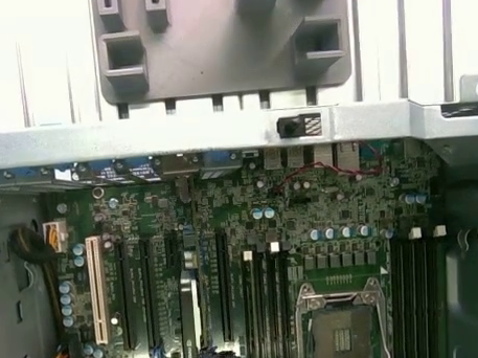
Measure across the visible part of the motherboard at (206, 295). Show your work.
Actual span: about 31.9 cm
Opposite edges: (59, 299), (444, 289)
Apparent span = sqrt((444 - 59)^2 + (299 - 289)^2) = 385 px
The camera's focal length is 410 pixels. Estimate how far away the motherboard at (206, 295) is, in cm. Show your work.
Depth = focal length * actual span / apparent span = 410 * 31.9 / 385 = 34.0 cm
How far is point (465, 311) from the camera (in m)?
0.327
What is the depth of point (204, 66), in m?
0.341
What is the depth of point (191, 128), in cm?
18.1
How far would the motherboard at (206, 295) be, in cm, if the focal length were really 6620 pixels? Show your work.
Depth = focal length * actual span / apparent span = 6620 * 31.9 / 385 = 548.5 cm
